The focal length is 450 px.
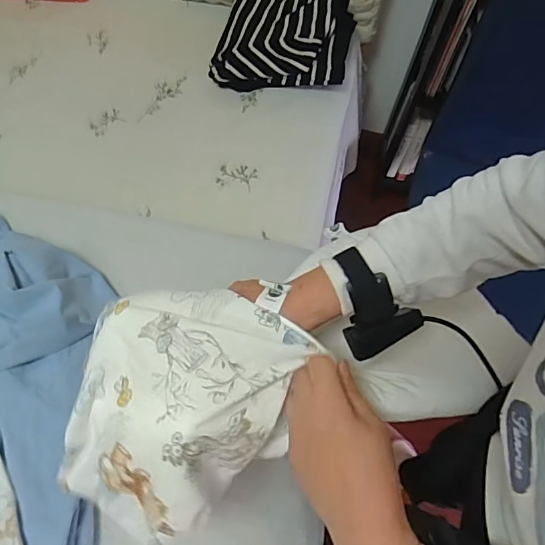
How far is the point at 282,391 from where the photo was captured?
0.412 metres

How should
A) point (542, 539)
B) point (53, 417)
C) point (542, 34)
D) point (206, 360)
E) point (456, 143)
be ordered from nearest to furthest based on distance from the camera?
point (542, 539)
point (206, 360)
point (53, 417)
point (542, 34)
point (456, 143)

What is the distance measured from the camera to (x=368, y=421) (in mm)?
372

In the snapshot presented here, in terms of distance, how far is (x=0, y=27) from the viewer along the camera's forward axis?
1.040 meters

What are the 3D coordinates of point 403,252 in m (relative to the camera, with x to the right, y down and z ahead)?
(0.109, -0.021, 0.394)

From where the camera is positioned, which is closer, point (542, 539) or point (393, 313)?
point (542, 539)

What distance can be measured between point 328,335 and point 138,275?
411 millimetres

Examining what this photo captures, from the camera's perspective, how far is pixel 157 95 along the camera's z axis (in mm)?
981

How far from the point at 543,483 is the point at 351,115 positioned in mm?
913

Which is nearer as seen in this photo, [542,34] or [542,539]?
[542,539]

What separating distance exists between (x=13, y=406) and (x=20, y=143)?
0.576 metres

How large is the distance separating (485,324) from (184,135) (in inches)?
26.40

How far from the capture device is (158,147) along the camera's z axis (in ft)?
2.994

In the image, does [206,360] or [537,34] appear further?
[537,34]

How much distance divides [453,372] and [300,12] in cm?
83.4

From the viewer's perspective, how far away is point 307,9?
36.88 inches

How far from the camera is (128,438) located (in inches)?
16.30

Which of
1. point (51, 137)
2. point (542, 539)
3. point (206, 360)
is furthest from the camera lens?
point (51, 137)

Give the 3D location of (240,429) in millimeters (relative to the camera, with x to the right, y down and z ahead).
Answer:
(-30, 128, 406)

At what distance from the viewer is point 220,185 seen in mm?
893

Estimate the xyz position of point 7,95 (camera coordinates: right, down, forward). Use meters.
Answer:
(-0.630, -0.422, 0.974)

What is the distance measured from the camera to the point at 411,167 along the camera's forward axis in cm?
141.1

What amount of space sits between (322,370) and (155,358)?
147 millimetres
